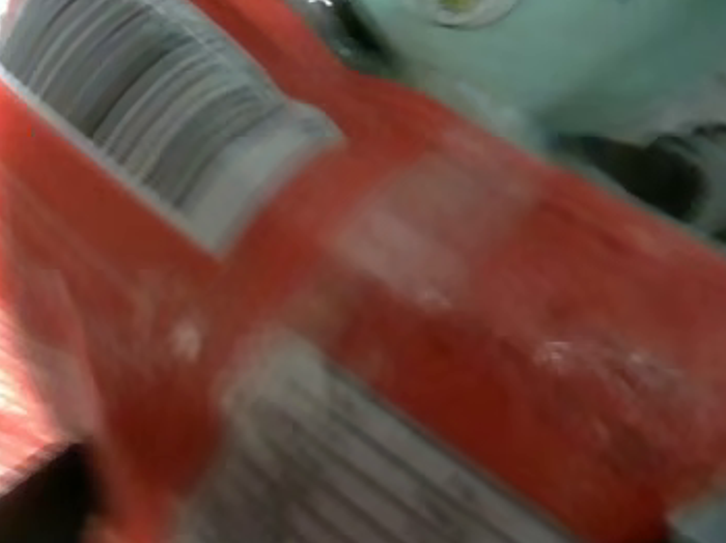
How far are you from the red pack? Measure from the fingertips. Measure in m. Digits only.
=> 0.033
